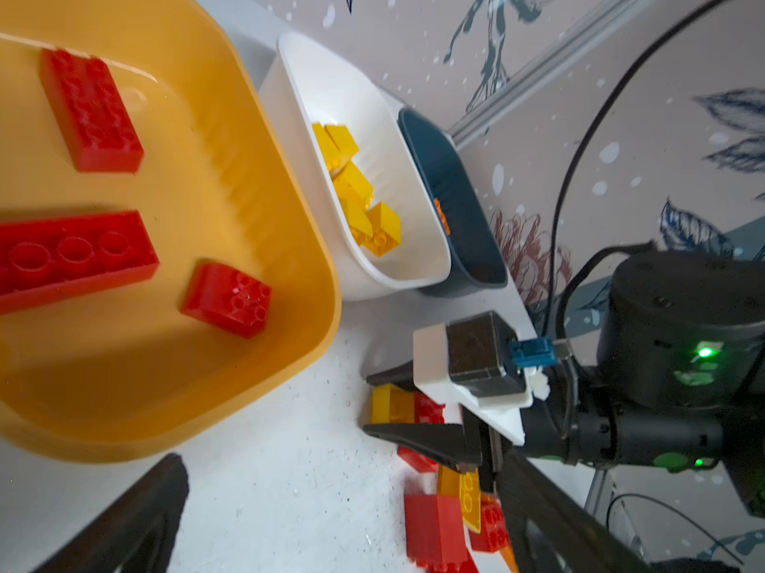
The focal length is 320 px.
<question>Is it accurate to tell a viewer of this photo that the red lego @ (97,129) sits on the left side of the yellow brick @ (382,217)?</question>
<answer>yes</answer>
<question>From the camera's view, which side of the red lego @ (97,129) should you push, left or right, to slide it toward the yellow brick @ (382,217)?</question>
<answer>left</answer>
<question>Moving your eyes upward from the bottom of the picture, which do you hit first: the yellow brick @ (382,217) or the red lego @ (97,129)?</question>
<answer>the yellow brick</answer>
